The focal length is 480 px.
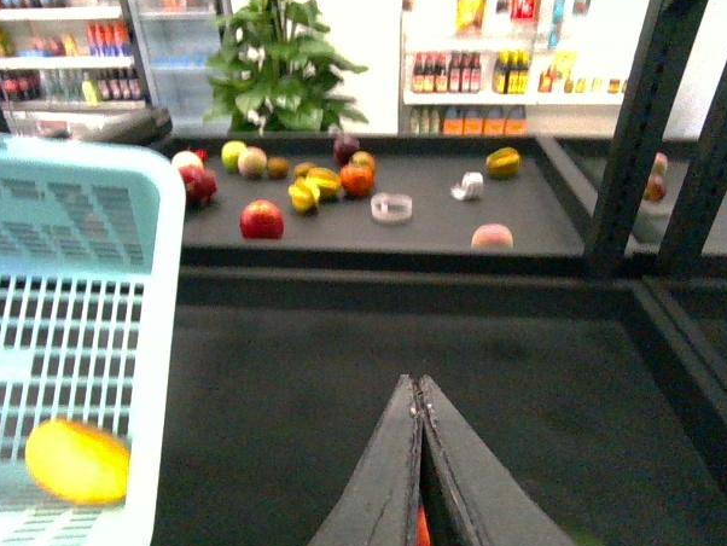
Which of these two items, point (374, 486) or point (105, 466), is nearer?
point (374, 486)

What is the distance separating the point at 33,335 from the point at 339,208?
2.653 feet

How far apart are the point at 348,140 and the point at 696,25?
0.980m

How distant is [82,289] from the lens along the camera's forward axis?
48.8 cm

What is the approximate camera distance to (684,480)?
54.9 centimetres

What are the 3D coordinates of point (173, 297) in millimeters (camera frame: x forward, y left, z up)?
(326, 129, -17)

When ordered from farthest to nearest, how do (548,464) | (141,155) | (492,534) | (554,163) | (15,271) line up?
(554,163) > (548,464) > (15,271) > (141,155) > (492,534)

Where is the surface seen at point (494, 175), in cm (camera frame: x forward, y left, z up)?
(133.6, -36.4, 27.0)

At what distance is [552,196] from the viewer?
1.207m

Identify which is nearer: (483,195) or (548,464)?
(548,464)

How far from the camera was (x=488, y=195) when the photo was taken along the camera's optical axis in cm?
123.3

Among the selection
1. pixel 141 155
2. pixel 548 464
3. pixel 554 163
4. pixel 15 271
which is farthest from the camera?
pixel 554 163

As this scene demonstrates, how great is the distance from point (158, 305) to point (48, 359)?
22.4cm

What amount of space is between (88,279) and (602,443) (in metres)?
0.621

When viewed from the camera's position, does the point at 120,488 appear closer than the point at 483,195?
Yes

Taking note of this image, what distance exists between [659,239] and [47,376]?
3.376 ft

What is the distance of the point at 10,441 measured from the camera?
1.451ft

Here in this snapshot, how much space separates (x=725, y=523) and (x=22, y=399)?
28.70 inches

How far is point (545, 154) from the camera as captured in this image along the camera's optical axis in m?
1.310

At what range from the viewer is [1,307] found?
1.562ft

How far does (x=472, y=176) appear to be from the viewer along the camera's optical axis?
47.65 inches

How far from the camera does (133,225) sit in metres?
0.411

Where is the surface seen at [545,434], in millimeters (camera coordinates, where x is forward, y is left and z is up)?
(607, -231, -206)
